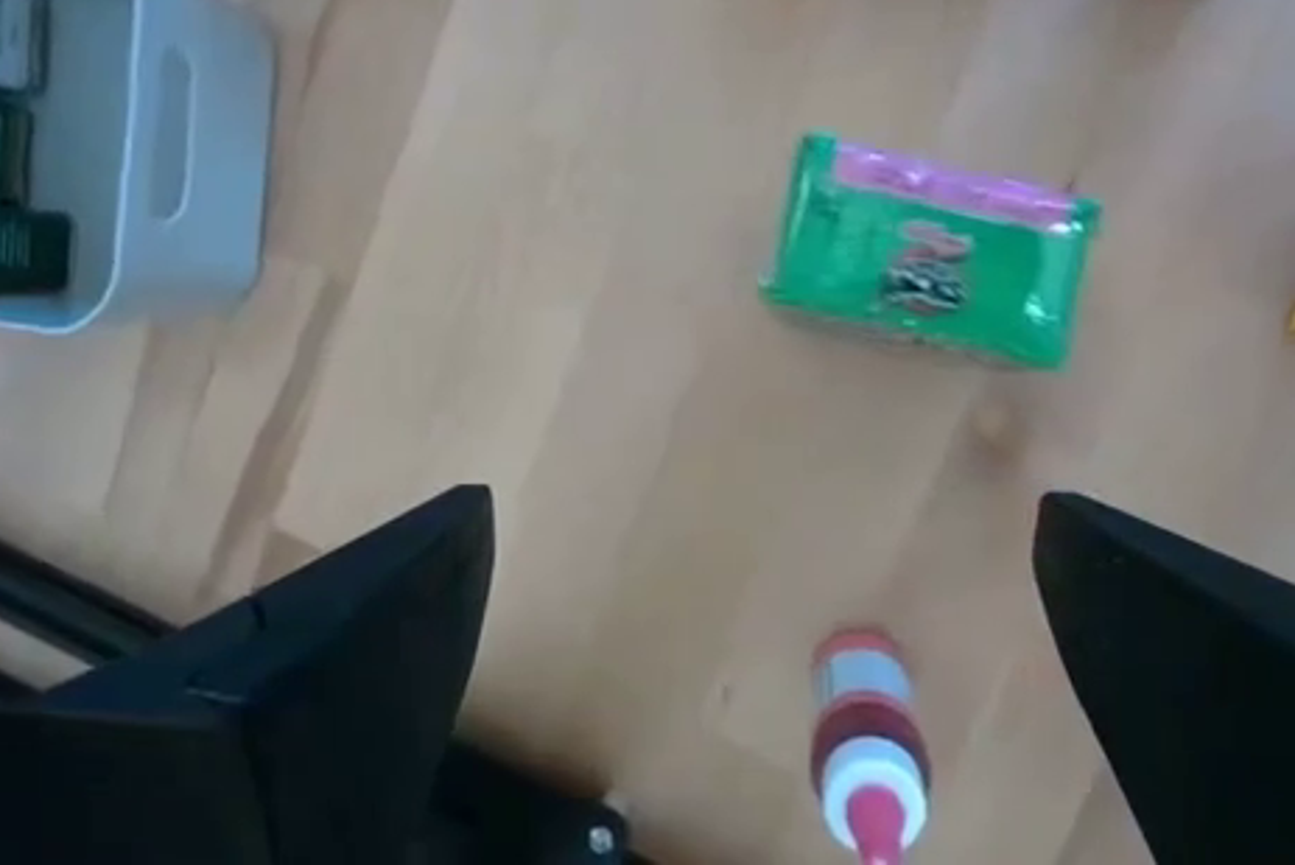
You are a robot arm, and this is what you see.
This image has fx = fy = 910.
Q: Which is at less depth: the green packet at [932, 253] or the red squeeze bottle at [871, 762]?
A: green packet
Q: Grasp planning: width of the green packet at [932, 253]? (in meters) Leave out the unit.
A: 0.038
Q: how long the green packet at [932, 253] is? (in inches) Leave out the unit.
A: 2.6
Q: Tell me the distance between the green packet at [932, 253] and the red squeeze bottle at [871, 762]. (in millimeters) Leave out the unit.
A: 137
